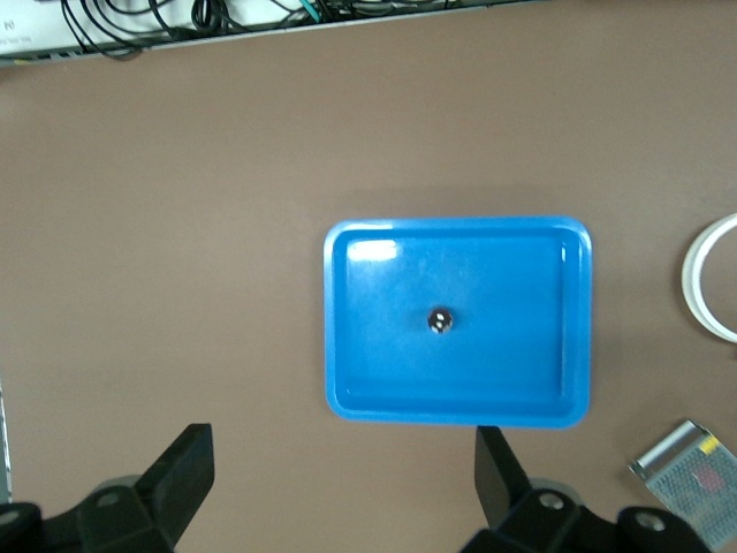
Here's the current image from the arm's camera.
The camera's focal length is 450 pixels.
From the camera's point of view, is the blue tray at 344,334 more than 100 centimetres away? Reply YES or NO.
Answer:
NO
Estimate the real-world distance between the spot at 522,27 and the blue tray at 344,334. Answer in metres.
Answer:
It comes to 0.463 metres.
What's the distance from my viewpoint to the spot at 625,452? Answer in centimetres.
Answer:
57.7 centimetres, roughly.
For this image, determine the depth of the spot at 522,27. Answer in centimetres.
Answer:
The spot at 522,27 sits about 56.9 centimetres away.
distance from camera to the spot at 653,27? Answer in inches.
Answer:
I'd say 21.6 inches.
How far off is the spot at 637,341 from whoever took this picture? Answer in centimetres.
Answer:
Looks like 56.9 centimetres.
